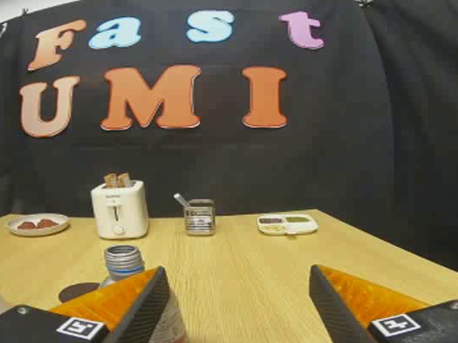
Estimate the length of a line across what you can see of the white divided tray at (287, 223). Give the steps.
Real size ~ 16.9 cm
Edges: (257, 225), (316, 222)
Apparent size = sqrt((316 - 257)**2 + (225 - 222)**2) = 59 px
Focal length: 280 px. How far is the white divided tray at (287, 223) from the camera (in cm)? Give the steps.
Depth = focal length * real size / apparent size = 280 * 16.9 / 59 = 80.2 cm
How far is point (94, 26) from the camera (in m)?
0.89
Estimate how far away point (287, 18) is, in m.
0.95
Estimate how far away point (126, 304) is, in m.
0.10
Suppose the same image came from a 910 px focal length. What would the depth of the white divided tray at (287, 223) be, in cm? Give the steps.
Depth = focal length * real size / apparent size = 910 * 16.9 / 59 = 260.7 cm
